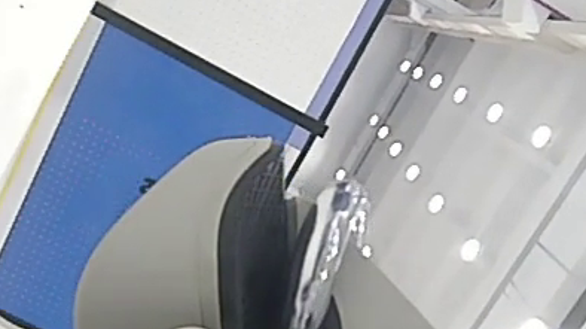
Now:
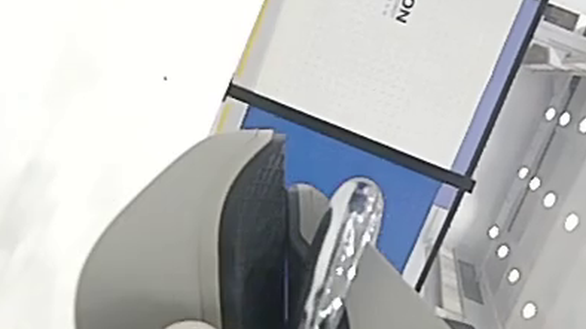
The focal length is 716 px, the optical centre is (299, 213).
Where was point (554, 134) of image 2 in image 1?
[406, 87]
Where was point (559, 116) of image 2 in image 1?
[413, 70]
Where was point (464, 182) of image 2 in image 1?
[317, 126]
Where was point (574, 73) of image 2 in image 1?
[432, 30]
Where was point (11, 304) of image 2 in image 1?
out of view
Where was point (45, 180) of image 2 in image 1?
out of view
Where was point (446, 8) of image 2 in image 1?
out of view
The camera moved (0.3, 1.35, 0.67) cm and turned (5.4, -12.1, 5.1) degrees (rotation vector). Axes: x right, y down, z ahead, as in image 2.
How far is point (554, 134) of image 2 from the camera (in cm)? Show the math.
In image 1: (406, 87)
Lens distortion: small
With the camera's turn undone = (406, 87) rotated by (-5.4, 12.1, -5.1) degrees = (556, 135)
Parallax in x = 556 - 554 = 2 px, too small to triangulate
Depth ≈ 1336.5 cm
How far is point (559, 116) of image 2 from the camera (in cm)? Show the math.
In image 1: (413, 70)
Lens distortion: small
With the camera's turn undone = (413, 70) rotated by (-5.4, 12.1, -5.1) degrees = (562, 116)
Parallax in x = 562 - 559 = 3 px, too small to triangulate
Depth ≈ 1327.7 cm
